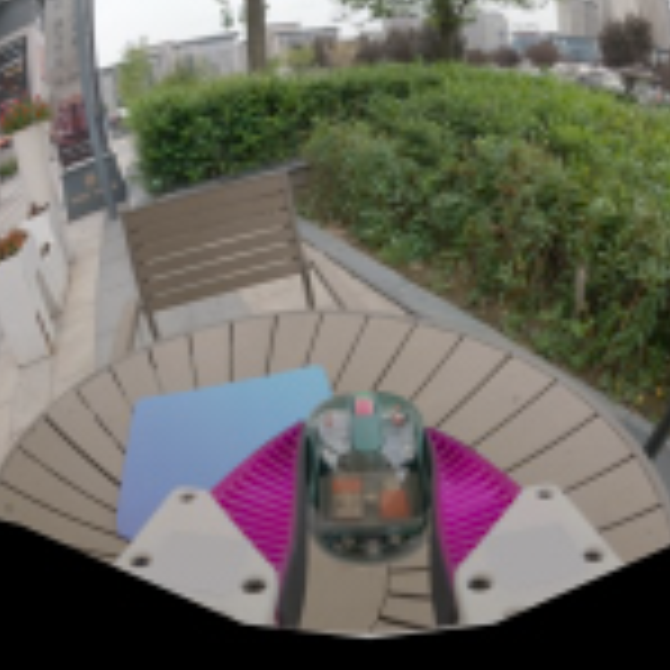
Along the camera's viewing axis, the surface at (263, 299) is 2.09 m out.
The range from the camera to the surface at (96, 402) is 0.49 m.
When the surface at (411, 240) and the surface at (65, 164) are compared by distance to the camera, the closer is the surface at (411, 240).
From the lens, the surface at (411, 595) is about 0.26 m away.
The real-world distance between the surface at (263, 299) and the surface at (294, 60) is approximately 4.40 m.
